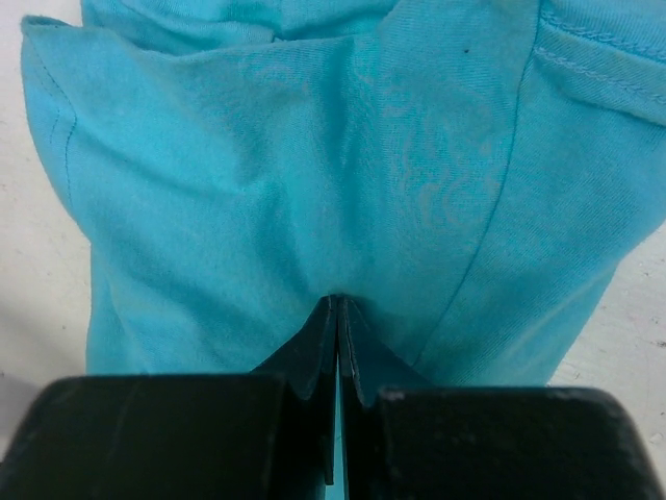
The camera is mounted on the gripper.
<question>Quick one: depth of point [208, 276] (centimeters)? Leave out the unit.</question>
<answer>14.4</answer>
<question>Quick one: depth of point [536, 236] (centimeters)? Leave out the unit.</question>
<answer>10.7</answer>
<question>Quick one: depth of point [413, 356] (centimeters)? Leave out the unit.</question>
<answer>13.1</answer>
